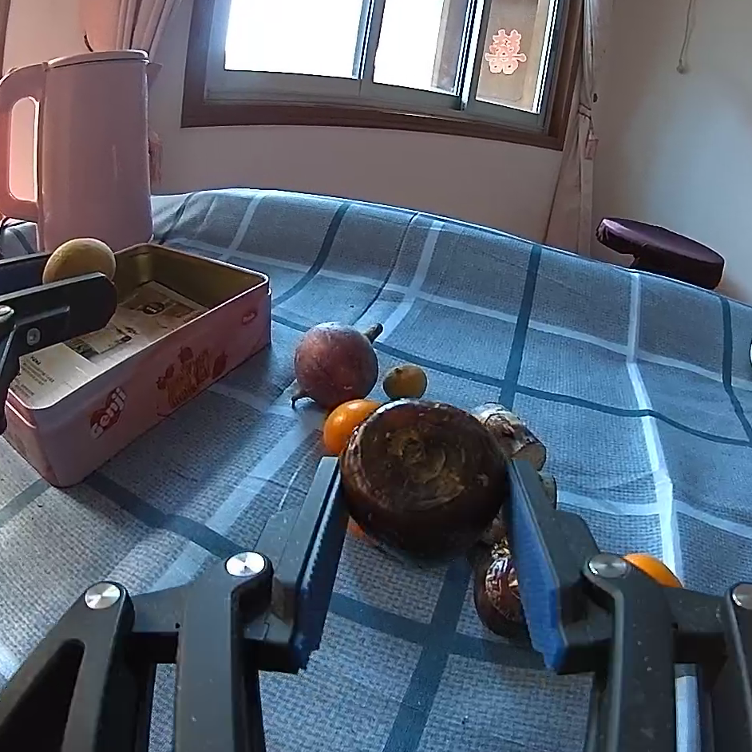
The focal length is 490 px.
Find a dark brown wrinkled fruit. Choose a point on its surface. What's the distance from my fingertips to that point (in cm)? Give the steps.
Where the fingertips would meet: pixel (425, 479), depth ≈ 12.9 cm
Dark brown wrinkled fruit: pixel (422, 470), depth ≈ 10.7 cm
Ahead = object depth - fingertip depth = 10.7 - 12.9 = -2.2 cm
Right of the fingertips ≈ -0.1 cm
Down from the fingertips ≈ -0.9 cm
Total distance = √(ahead² + right² + down²) = √((-2.2)² + (-0.1)² + (-0.9)²) = 2.4 cm
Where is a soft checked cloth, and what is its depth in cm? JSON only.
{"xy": [417, 722], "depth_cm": 13.2}
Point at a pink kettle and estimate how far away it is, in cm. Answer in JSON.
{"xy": [81, 178], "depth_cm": 38.1}
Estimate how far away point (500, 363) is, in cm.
37.1
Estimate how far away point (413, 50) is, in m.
1.553
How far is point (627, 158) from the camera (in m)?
2.303
